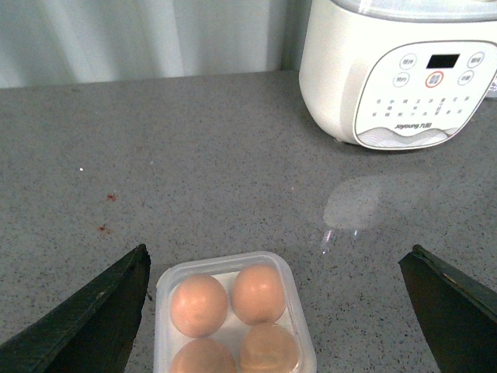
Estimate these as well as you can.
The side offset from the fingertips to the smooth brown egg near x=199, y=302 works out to 41 mm left.
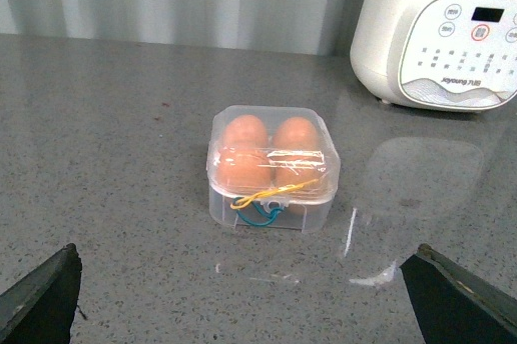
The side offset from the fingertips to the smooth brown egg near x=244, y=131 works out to 24 mm right.
